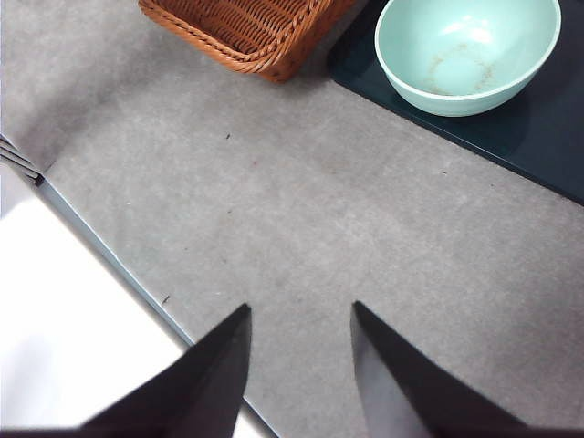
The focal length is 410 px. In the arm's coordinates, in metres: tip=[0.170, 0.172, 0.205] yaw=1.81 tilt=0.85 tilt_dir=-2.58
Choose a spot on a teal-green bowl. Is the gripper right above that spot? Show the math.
Teal-green bowl: pixel (454, 57)
Where the gripper would land: (389, 365)
Offset right in the picture ≈ 0.076 m
Offset up in the picture ≈ 0.239 m
Picture right, in the arm's axes = (cos(yaw), sin(yaw)) = (cos(1.81), sin(1.81)) = (-0.237, 0.972)
Picture up, in the arm's axes = (-sin(yaw), cos(yaw)) = (-0.972, -0.237)
Move = offset right × picture right + offset up × picture up = 0.076 × (-0.237, 0.972) + 0.239 × (-0.972, -0.237) = (-0.250, 0.017) m
Goal = tip + move = (0.170, 0.172) + (-0.250, 0.017) = (-0.080, 0.189) m
Length of the move = √((-0.250)² + 0.017²) = 0.251 m
Lined up (within 0.02 m)? 0.251 ≥ 0.02, so no
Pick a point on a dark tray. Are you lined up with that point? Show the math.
Dark tray: pixel (532, 136)
Where the gripper would land: (389, 365)
Offset right in the picture ≈ 0.118 m
Offset up in the picture ≈ 0.156 m
Picture right, in the arm's axes = (cos(yaw), sin(yaw)) = (cos(1.81), sin(1.81)) = (-0.237, 0.972)
Picture up, in the arm's axes = (-sin(yaw), cos(yaw)) = (-0.972, -0.237)
Move = offset right × picture right + offset up × picture up = 0.118 × (-0.237, 0.972) + 0.156 × (-0.972, -0.237) = (-0.180, 0.078) m
Goal = tip + move = (0.170, 0.172) + (-0.180, 0.078) = (-0.010, 0.250) m
Length of the move = √((-0.180)² + 0.078²) = 0.196 m
Lined up (within 0.02 m)? 0.196 ≥ 0.02, so no
